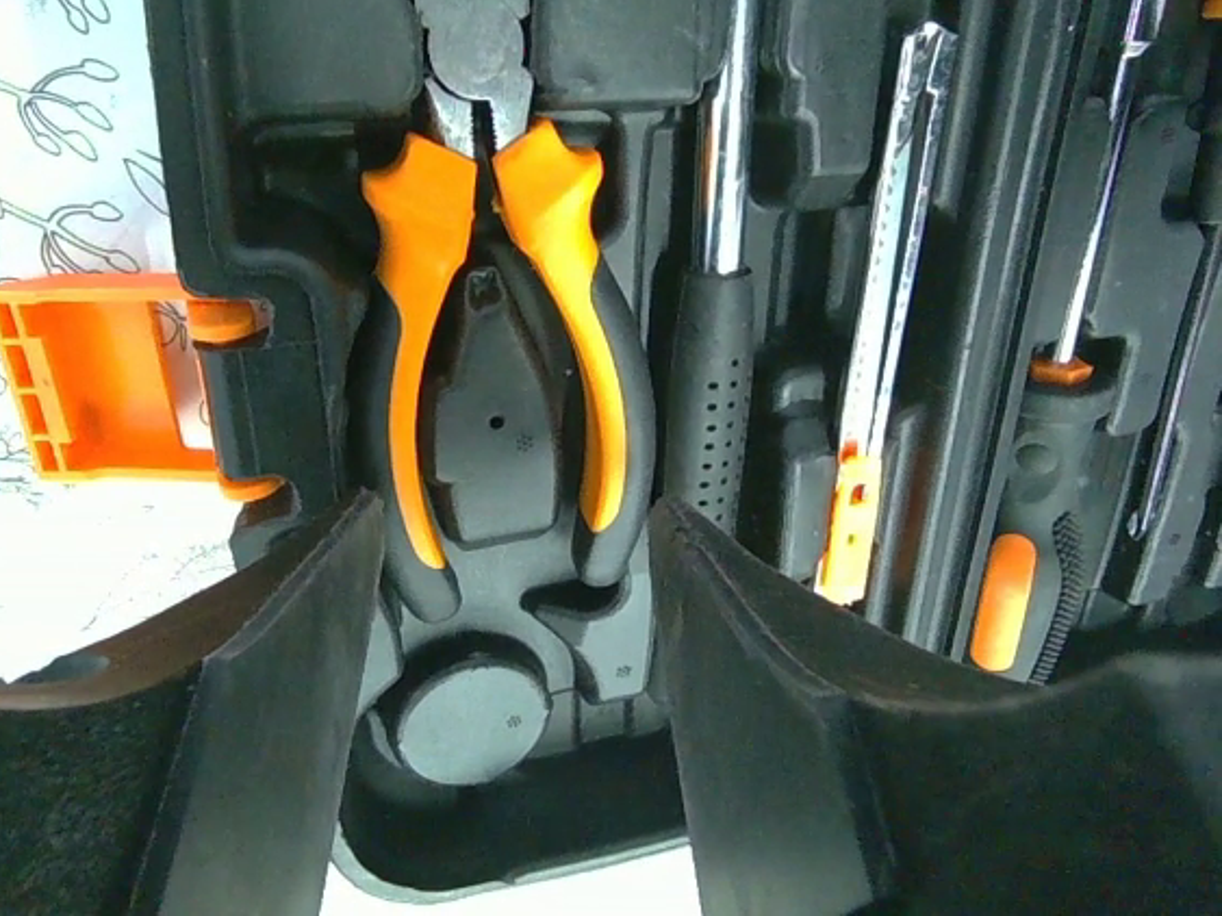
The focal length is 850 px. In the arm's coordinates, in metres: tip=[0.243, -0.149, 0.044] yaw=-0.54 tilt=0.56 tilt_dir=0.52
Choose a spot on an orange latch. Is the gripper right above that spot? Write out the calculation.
Orange latch: at (96, 383)
Going straight down, the gripper lands at: (492, 476)
Gap right in the image ≈ -0.069 m
Gap up in the image ≈ 0.020 m
Image right, in the arm's axes = (cos(yaw), sin(yaw)) = (cos(-0.54), sin(-0.54)) = (0.858, -0.514)
Image up, in the arm's axes = (-sin(yaw), cos(yaw)) = (0.514, 0.858)
Move = gap right × image right + gap up × image up = -0.069 × (0.858, -0.514) + 0.020 × (0.514, 0.858) = (-0.049, 0.053) m
Target = tip + move = (0.243, -0.149) + (-0.049, 0.053) = (0.194, -0.096) m
Length of the move = √((-0.049)² + 0.053²) = 0.072 m
Lined up (within 0.02 m)? 0.072 ≥ 0.02, so no
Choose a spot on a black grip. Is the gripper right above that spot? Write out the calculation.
Black grip: at (713, 341)
Going straight down, the gripper lands at: (492, 476)
Gap right in the image ≈ 0.043 m
Gap up in the image ≈ 0.024 m
Image right, in the arm's axes = (cos(yaw), sin(yaw)) = (cos(-0.54), sin(-0.54)) = (0.858, -0.514)
Image up, in the arm's axes = (-sin(yaw), cos(yaw)) = (0.514, 0.858)
Move = gap right × image right + gap up × image up = 0.043 × (0.858, -0.514) + 0.024 × (0.514, 0.858) = (0.049, -0.002) m
Target = tip + move = (0.243, -0.149) + (0.049, -0.002) = (0.292, -0.151) m
Length of the move = √(0.049² + (-0.002)²) = 0.049 m
Lined up (within 0.02 m)? 0.049 ≥ 0.02, so no
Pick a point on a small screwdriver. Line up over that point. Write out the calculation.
Small screwdriver: at (1032, 589)
Going straight down, the gripper lands at: (492, 476)
Gap right in the image ≈ 0.131 m
Gap up in the image ≈ -0.043 m
Image right, in the arm's axes = (cos(yaw), sin(yaw)) = (cos(-0.54), sin(-0.54)) = (0.858, -0.514)
Image up, in the arm's axes = (-sin(yaw), cos(yaw)) = (0.514, 0.858)
Move = gap right × image right + gap up × image up = 0.131 × (0.858, -0.514) + (-0.043) × (0.514, 0.858) = (0.090, -0.104) m
Target = tip + move = (0.243, -0.149) + (0.090, -0.104) = (0.333, -0.253) m
Length of the move = √(0.090² + (-0.104)²) = 0.138 m
Already lined up (within 0.02 m)? 0.138 ≥ 0.02, so no
